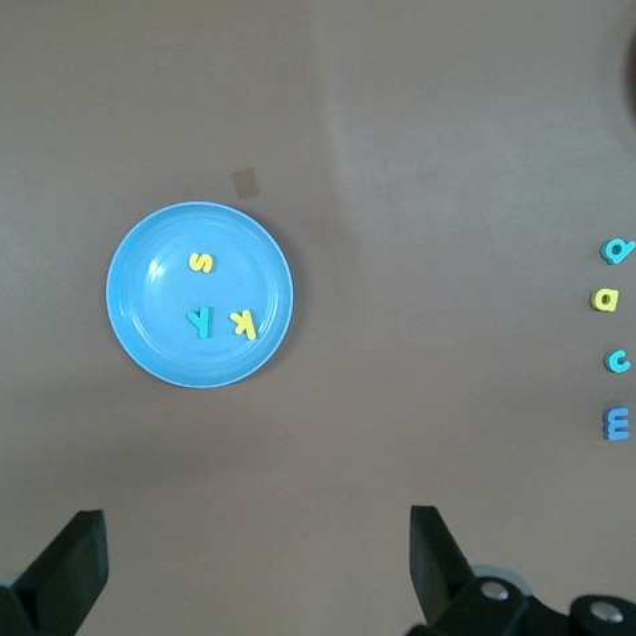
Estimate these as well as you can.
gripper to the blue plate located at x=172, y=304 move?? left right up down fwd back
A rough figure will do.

Left: 0.12 m; up: 0.05 m; forward: 0.41 m.

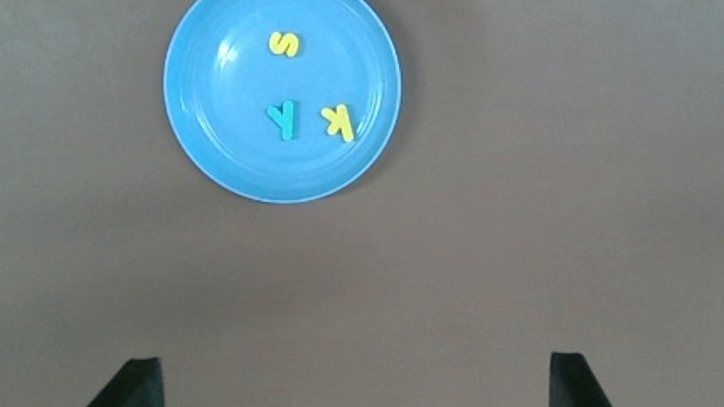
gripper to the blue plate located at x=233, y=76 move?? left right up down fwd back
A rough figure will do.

Left: 0.13 m; up: 0.07 m; forward: 0.40 m.

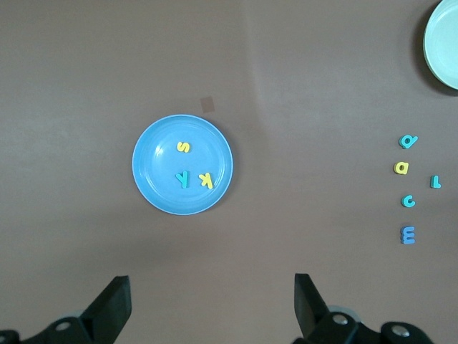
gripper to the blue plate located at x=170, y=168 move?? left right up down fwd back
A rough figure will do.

Left: 0.11 m; up: 0.04 m; forward: 0.40 m.

